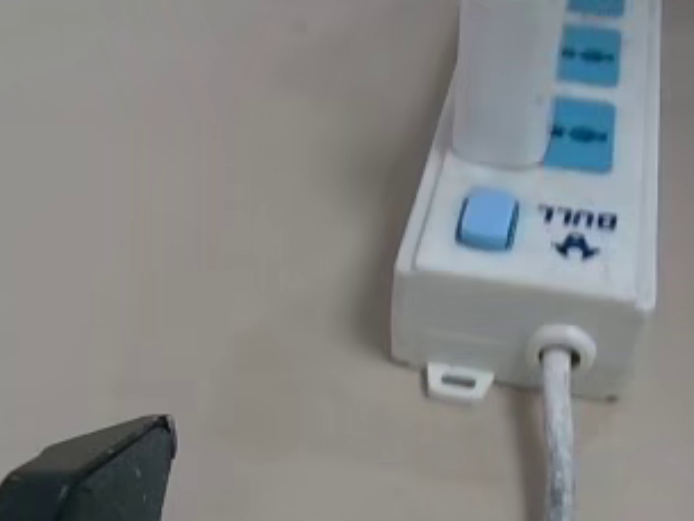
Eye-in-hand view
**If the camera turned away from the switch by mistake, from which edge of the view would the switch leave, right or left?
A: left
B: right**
B

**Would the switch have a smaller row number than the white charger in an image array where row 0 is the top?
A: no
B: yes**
A

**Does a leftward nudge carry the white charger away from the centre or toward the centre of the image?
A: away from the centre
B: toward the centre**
B

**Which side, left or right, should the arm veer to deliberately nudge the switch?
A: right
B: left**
A

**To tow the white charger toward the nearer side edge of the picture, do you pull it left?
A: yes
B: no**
B

